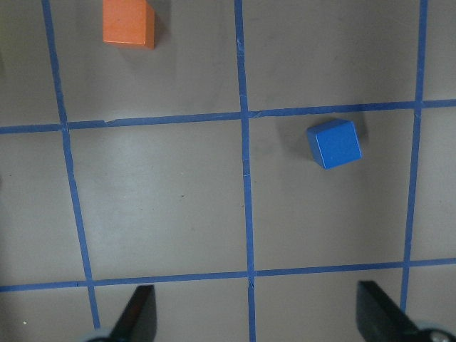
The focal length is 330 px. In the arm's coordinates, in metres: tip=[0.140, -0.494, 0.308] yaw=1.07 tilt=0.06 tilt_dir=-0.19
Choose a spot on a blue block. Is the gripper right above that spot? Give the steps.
Blue block: at (333, 139)
Going straight down, the gripper lands at: (235, 177)
Gap right in the picture ≈ 0.120 m
Gap up in the picture ≈ 0.053 m
Picture right, in the arm's axes = (cos(yaw), sin(yaw)) = (cos(1.07), sin(1.07)) = (0.480, 0.877)
Picture up, in the arm's axes = (-sin(yaw), cos(yaw)) = (-0.877, 0.480)
Move = gap right · picture right + gap up · picture up = 0.120 · (0.480, 0.877) + 0.053 · (-0.877, 0.480) = (0.011, 0.131) m
Goal = tip + move = (0.140, -0.494) + (0.011, 0.131) = (0.151, -0.363) m
Length of the move = √(0.011² + 0.131²) = 0.131 m
Lined up (within 0.02 m)? 0.131 ≥ 0.02, so no
